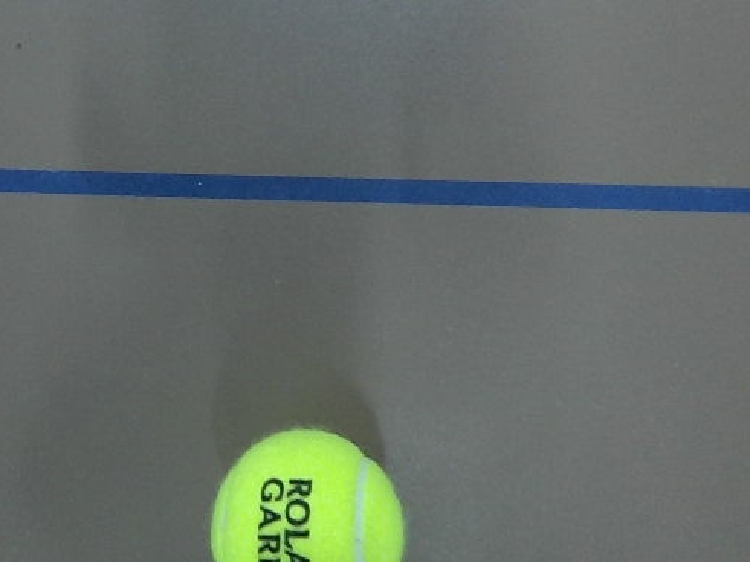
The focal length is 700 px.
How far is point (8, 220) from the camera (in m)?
0.286
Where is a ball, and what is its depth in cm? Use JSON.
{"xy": [306, 512], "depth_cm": 22.1}
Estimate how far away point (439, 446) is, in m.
0.278
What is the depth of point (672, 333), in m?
0.276
